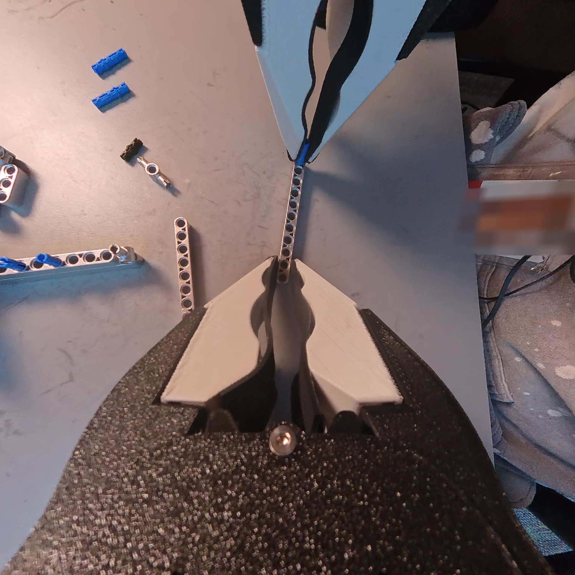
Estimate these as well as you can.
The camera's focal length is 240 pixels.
Input: the spot at pixel 481,344 or the spot at pixel 333,41 nearer to camera
Output: The spot at pixel 333,41.
Input: Which one is closer up, the spot at pixel 178,423 or the spot at pixel 502,379?
Output: The spot at pixel 178,423.
Input: Less than 10 centimetres from the camera: is that where the spot at pixel 58,105 is? (yes/no)
Output: No.
Input: For this image, determine the depth of the spot at pixel 434,340. Give it in centimeters. A rough figure will do. Don't use digits.
Output: Sixteen centimetres.
Input: What's the distance from my viewpoint to the spot at pixel 193,15, in centimeters? A rough figure will do. Don't use digits.
Output: Seventeen centimetres.
Input: how far between the spot at pixel 333,41 and the spot at pixel 434,340
Give it in centimeters. A rough figure will do. Don't use digits.
Output: Eighteen centimetres.
Input: Let me check the distance from the spot at pixel 502,379 to the spot at pixel 58,105. Give it in centimeters. A rough figure will do. Don't use digits.
Output: Thirty-five centimetres.
